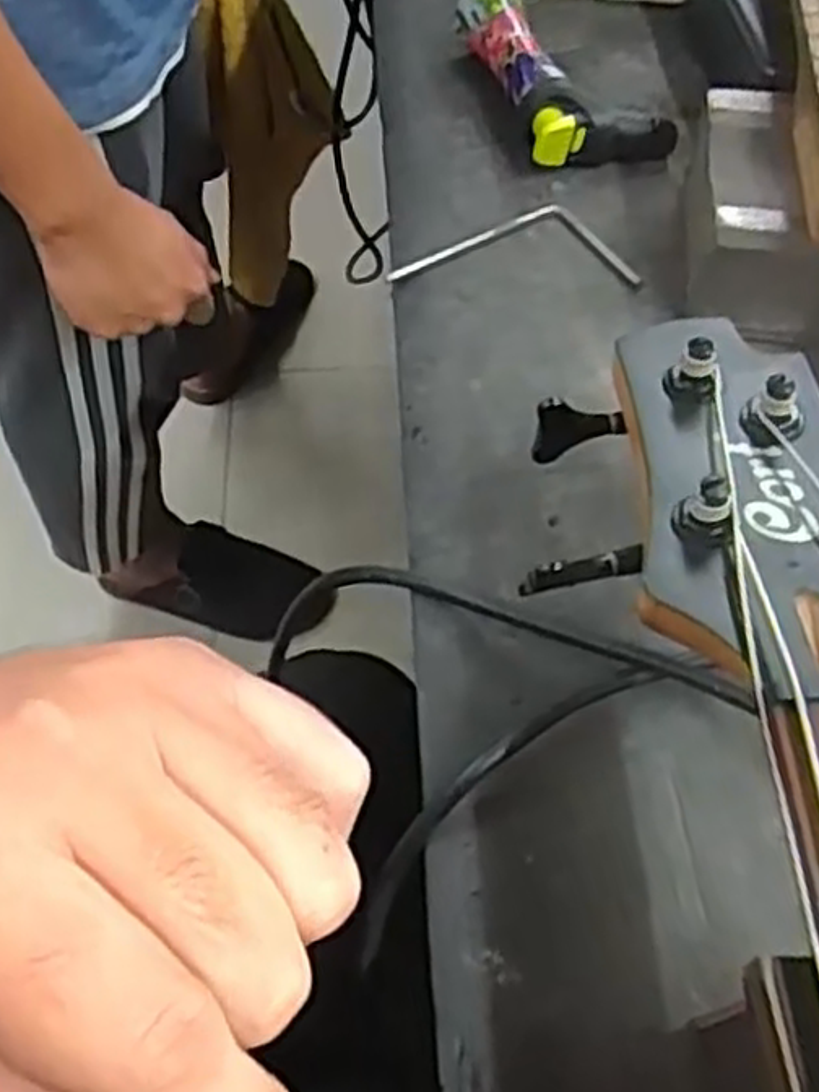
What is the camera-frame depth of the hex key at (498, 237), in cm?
50.6
